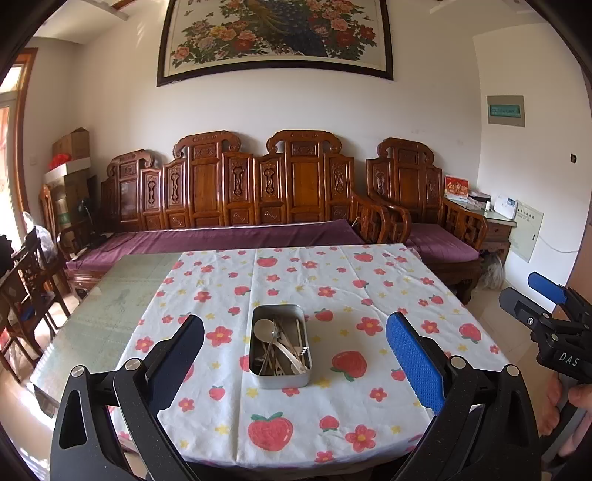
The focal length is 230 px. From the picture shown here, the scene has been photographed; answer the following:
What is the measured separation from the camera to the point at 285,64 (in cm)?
120.2

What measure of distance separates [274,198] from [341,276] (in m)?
0.932

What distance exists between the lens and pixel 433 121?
55.59 inches

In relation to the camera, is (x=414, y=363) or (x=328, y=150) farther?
(x=328, y=150)

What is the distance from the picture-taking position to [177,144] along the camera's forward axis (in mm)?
1369

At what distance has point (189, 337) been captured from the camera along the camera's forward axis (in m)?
0.096

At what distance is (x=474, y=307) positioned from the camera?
4.152 feet

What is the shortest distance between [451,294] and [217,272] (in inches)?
33.11

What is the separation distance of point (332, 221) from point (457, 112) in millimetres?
1595

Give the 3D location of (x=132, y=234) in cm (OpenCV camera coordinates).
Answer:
(-126.9, -13.8, 143.5)

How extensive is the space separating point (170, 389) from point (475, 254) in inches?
61.82

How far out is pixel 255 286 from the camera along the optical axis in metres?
0.719

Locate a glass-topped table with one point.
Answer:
(111, 307)

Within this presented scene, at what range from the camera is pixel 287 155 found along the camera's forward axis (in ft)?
4.813

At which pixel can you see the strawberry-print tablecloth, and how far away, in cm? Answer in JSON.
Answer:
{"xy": [333, 281], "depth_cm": 74.2}

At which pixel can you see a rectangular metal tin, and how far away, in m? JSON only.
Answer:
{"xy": [280, 378], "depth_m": 0.377}

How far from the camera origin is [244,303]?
64.1cm

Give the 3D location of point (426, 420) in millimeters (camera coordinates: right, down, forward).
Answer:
(254, 328, 295)

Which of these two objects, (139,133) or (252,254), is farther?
(139,133)

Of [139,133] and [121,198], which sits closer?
[139,133]
